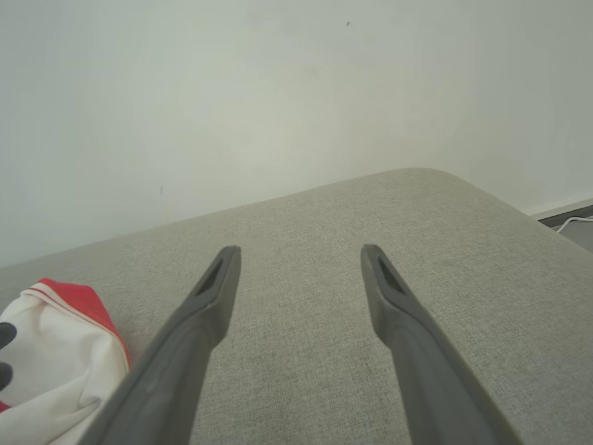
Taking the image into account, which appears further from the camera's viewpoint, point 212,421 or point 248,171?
point 248,171

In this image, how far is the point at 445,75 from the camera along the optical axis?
52.3 cm

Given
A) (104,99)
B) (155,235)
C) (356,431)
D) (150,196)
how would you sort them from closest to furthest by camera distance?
(356,431) < (155,235) < (104,99) < (150,196)

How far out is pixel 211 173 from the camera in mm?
551

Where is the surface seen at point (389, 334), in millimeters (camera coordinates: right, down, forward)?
(25, 30, 80)

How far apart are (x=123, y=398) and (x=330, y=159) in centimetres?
54.2

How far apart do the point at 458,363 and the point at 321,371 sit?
145 mm

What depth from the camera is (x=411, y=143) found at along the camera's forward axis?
57.7 centimetres

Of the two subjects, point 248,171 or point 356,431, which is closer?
point 356,431

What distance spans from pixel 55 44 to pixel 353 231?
49.0 cm

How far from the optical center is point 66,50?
0.434 meters

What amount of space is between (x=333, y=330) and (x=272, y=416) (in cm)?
6.7

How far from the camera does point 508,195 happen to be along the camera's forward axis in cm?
68.2

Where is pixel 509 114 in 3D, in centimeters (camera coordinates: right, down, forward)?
(42.3, -21.5, 57.7)

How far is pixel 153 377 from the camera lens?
6.3cm

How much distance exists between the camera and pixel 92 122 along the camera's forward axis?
0.485 metres

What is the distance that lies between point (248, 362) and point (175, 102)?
430 millimetres

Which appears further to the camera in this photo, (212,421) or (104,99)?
(104,99)

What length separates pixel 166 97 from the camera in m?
0.482

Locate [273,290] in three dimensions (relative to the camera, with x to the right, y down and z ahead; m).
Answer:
(-0.019, 0.057, 0.257)

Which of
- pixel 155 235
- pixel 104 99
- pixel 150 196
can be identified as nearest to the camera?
pixel 155 235

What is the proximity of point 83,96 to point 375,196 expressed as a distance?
1.506ft

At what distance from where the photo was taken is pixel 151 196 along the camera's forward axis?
55.7cm
